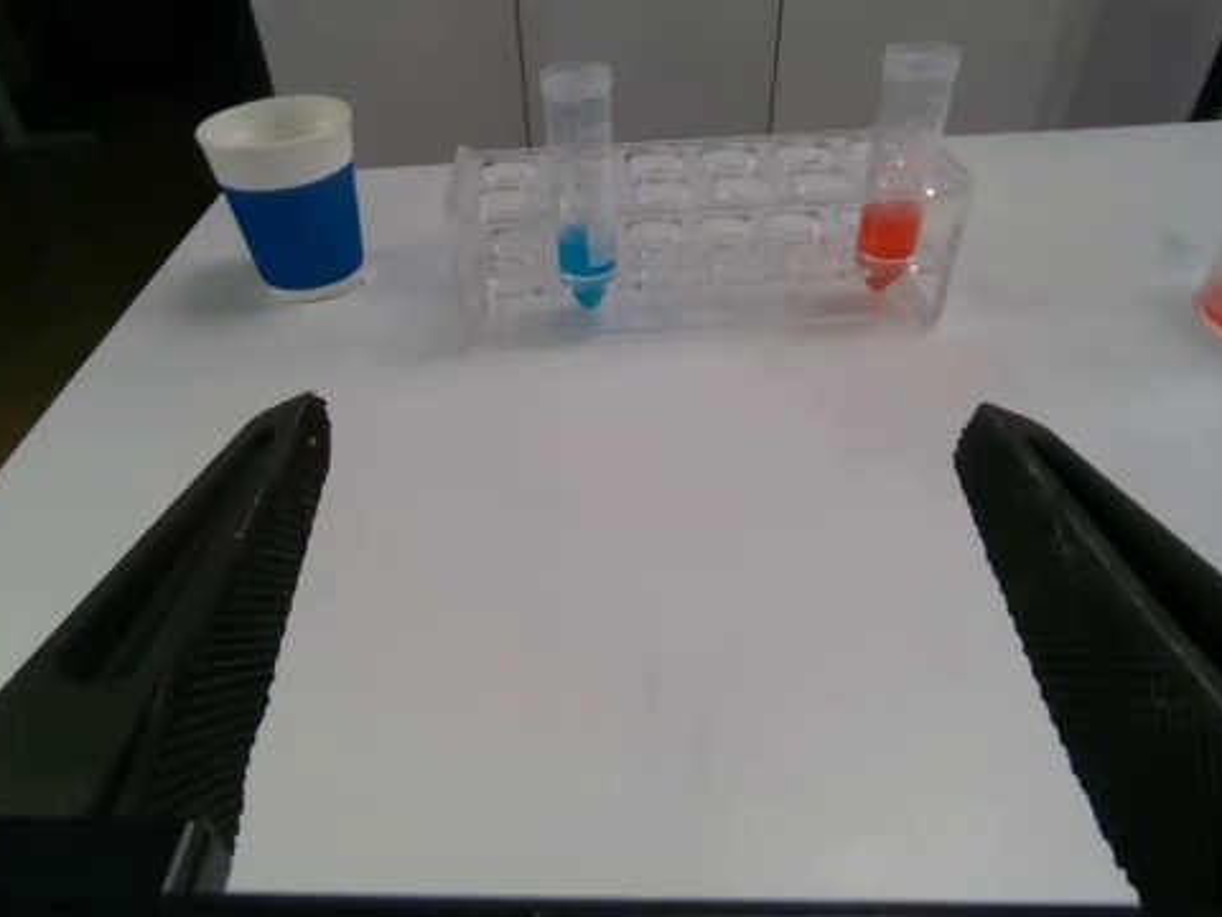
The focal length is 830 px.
Measured in 3D, the distance from the blue pigment located at (589, 276) to the blue-sleeved paper cup located at (306, 243) is 6.2 in.
To fit around the blue-sleeved paper cup, the fingers should spread 2.5 in.
Judging from the image, the blue-sleeved paper cup is about 4.2 in long.
